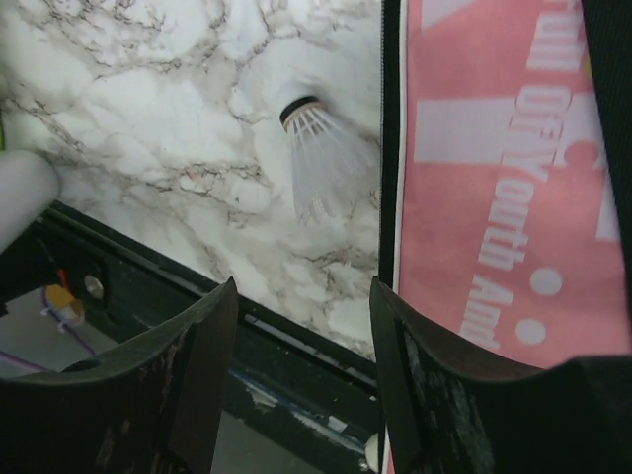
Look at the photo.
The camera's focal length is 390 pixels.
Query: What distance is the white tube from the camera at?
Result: 36.7 cm
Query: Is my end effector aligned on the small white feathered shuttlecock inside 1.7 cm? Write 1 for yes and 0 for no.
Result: 0
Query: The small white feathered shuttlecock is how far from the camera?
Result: 24.6 cm
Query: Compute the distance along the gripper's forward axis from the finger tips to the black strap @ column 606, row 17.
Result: 6.4 cm
